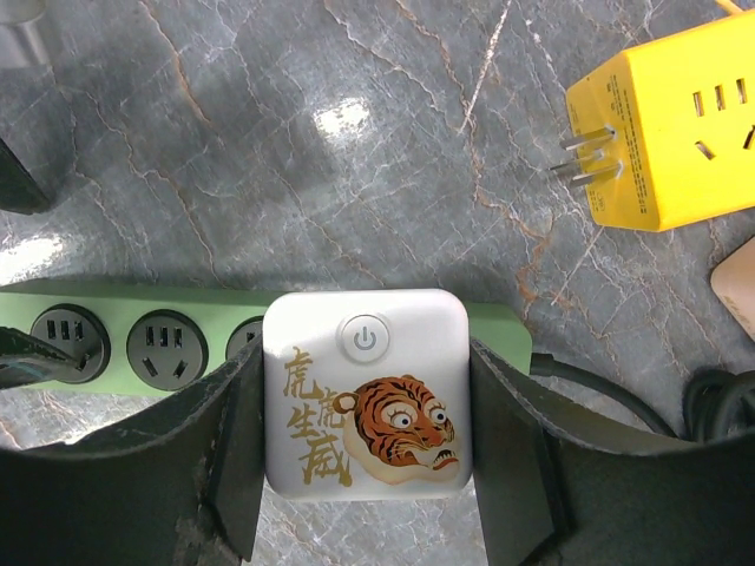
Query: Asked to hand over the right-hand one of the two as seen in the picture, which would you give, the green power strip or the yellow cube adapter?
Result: The yellow cube adapter.
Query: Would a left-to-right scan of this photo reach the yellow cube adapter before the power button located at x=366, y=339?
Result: No.
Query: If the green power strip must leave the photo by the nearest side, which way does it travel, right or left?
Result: Left.
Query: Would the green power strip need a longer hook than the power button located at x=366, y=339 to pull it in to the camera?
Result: Yes.
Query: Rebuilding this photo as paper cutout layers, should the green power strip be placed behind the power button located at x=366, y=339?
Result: Yes.
